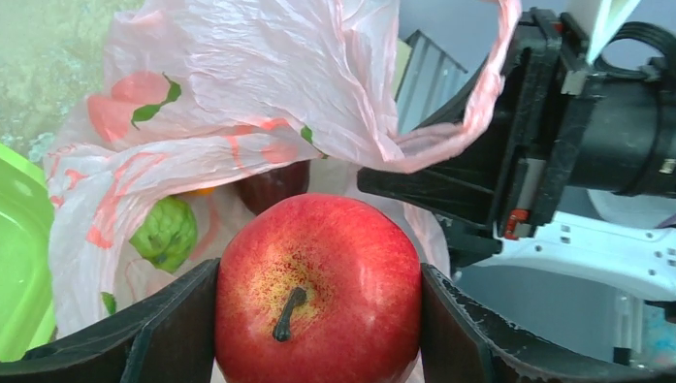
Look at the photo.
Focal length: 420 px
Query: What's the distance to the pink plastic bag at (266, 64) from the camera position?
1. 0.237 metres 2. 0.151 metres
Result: 1
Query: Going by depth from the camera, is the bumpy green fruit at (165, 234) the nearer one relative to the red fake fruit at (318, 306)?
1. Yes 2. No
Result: 2
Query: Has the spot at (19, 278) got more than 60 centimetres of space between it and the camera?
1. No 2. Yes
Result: 1
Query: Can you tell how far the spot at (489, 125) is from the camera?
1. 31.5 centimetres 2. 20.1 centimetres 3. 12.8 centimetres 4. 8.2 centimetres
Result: 2
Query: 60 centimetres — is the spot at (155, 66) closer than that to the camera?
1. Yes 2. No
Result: 1
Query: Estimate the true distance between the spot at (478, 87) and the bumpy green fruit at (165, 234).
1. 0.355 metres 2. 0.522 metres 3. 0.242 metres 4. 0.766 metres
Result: 3
